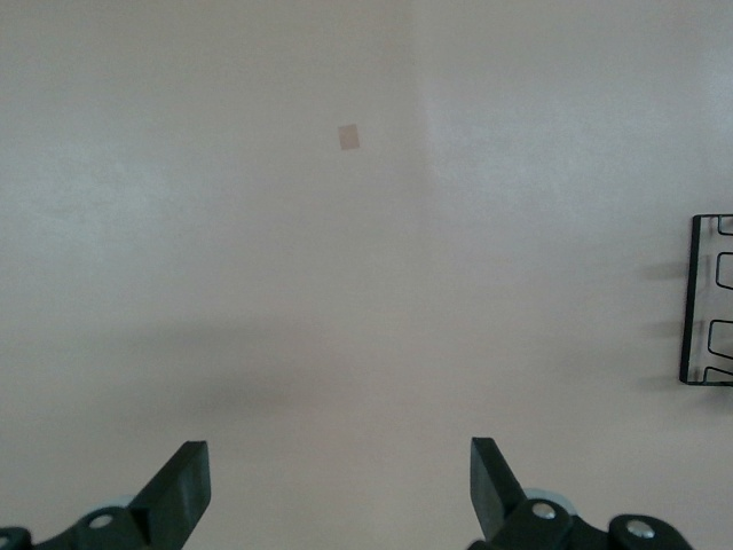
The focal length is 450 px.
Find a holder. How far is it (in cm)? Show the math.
Location: (694, 300)
Opposite edges: (706, 214), (706, 385)
Size in the image = 385 - 214 = 171 px
Actual size ≈ 22.8 cm
Distance = focal length * actual size / size in the image = 450 * 22.8 / 171 = 60.0 cm
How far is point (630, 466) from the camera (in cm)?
60.7
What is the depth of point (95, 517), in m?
0.104
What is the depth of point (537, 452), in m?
0.605
